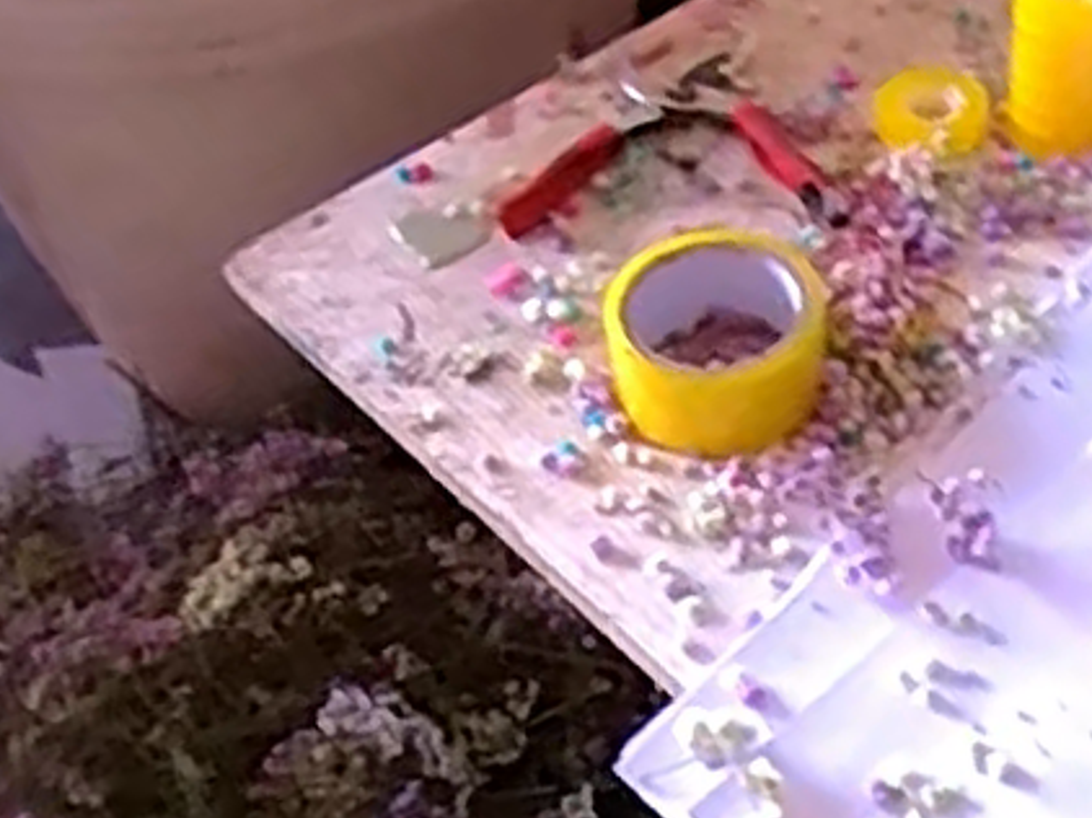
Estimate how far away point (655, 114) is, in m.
0.837
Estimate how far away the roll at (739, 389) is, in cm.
70.6
